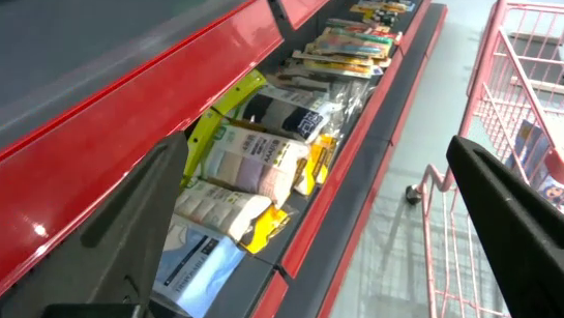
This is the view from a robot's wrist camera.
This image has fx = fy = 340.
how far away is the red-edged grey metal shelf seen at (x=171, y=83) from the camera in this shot about 18.9 cm
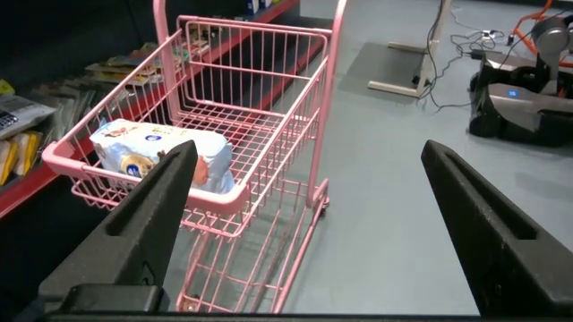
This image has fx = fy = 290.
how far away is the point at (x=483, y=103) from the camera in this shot about 141.7 cm
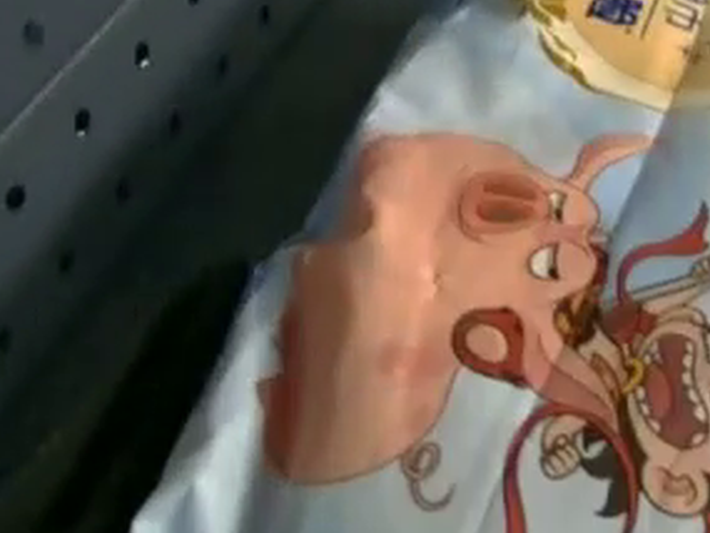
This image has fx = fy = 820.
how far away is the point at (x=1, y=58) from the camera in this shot about 20.0 cm
